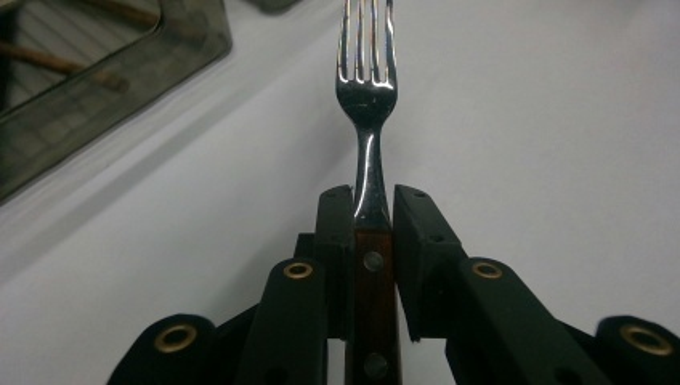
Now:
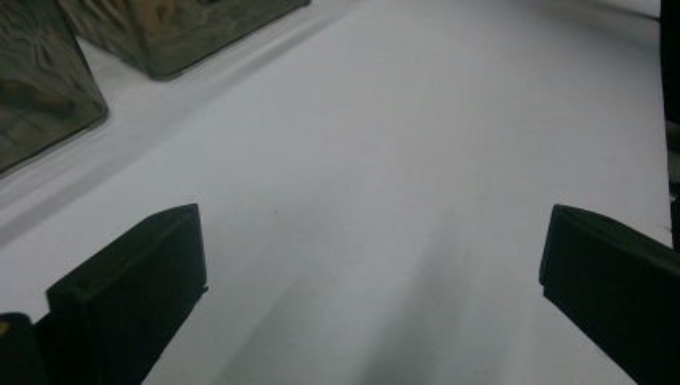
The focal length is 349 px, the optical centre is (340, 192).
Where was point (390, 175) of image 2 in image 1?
[494, 114]
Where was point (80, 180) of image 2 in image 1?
[218, 106]
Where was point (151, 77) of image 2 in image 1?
[264, 11]
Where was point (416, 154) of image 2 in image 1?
[520, 95]
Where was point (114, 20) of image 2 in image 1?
out of view
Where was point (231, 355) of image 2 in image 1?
hidden
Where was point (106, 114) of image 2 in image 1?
[231, 47]
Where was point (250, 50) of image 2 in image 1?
out of view
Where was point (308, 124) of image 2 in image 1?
[413, 61]
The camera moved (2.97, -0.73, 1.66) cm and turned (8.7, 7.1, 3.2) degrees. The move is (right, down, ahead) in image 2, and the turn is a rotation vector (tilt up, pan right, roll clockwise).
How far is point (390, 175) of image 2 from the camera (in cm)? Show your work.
Match in image 1: (494, 114)
Lens distortion: small
Without the rotation = (494, 114) rotated by (-8.7, -7.1, -3.2) degrees = (439, 164)
Parallax in x = 439 - 390 = 49 px
Pixels from centre = 439 - 340 = 99 px
Depth = (focal length * move right - pixels from centre * move ahead) / parallax = (349 * 2.97 - 99 * 1.66) / 49 = (1036.53 - 164.34) / 49 = 872.19 / 49 = 17.8 cm
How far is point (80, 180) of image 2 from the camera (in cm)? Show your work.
Match in image 1: (218, 106)
Lens distortion: small
Without the rotation = (218, 106) rotated by (-8.7, -7.1, -3.2) degrees = (167, 166)
Parallax in x = 167 - 80 = 87 px
Pixels from centre = 167 - 340 = -173 px
Depth = (focal length * move right - pixels from centre * move ahead) / parallax = (349 * 2.97 - (-173) * 1.66) / 87 = (1036.53 - (-287.18)) / 87 = 1323.71 / 87 = 15.2 cm
